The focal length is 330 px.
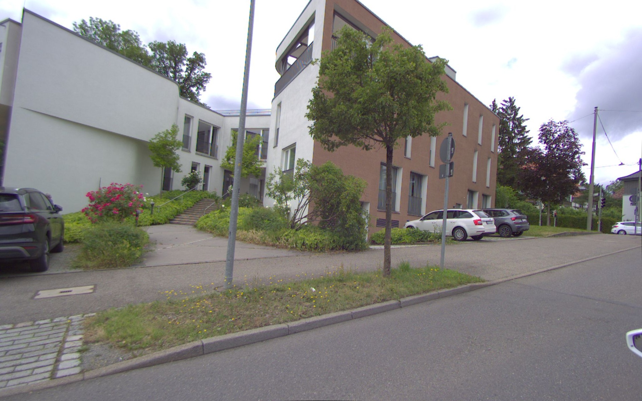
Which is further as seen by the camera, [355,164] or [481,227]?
[355,164]

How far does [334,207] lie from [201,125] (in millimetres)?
19851

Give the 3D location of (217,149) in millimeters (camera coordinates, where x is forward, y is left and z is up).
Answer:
(27081, 8757, 4232)

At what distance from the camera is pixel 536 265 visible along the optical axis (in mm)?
8970

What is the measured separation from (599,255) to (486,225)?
422 centimetres

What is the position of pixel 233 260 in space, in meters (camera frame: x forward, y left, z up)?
(8.40, 2.29, -1.42)

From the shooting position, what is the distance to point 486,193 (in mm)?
30312

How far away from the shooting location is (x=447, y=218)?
15.5m

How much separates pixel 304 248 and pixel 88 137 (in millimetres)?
13963

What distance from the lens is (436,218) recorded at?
16.0 metres

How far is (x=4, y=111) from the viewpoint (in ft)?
51.1

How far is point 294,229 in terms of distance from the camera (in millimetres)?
11086

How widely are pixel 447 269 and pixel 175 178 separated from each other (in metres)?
21.3

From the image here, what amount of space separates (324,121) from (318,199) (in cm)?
651

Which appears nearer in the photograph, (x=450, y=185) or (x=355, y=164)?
(x=355, y=164)

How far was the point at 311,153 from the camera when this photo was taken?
575 inches

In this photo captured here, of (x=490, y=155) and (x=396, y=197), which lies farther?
(x=490, y=155)

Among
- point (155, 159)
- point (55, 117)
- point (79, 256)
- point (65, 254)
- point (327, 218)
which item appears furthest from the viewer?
point (155, 159)

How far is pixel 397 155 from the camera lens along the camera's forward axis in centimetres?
1940

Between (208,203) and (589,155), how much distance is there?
30641 mm

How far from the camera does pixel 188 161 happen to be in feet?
80.7

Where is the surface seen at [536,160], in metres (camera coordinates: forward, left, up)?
(25.78, -16.69, 3.19)

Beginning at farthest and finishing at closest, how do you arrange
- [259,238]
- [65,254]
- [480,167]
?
[480,167], [259,238], [65,254]
